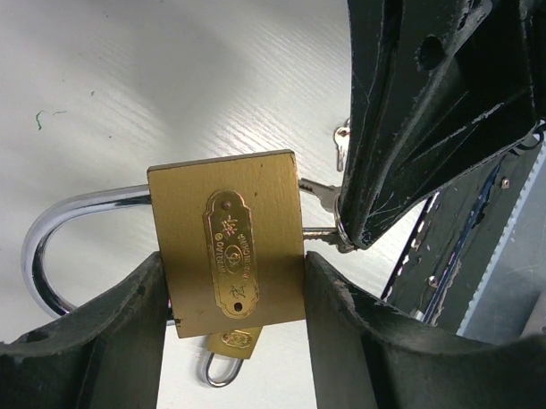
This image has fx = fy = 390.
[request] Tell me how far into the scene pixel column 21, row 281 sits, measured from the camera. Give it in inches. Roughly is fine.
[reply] 9 inches.
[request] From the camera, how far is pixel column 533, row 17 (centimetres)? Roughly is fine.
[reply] 11 centimetres.
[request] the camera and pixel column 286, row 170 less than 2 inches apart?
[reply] No.
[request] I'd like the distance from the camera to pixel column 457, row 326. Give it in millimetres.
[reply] 415 millimetres.
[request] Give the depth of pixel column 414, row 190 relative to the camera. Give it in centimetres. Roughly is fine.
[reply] 16 centimetres.
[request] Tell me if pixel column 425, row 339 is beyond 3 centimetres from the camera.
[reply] Yes.
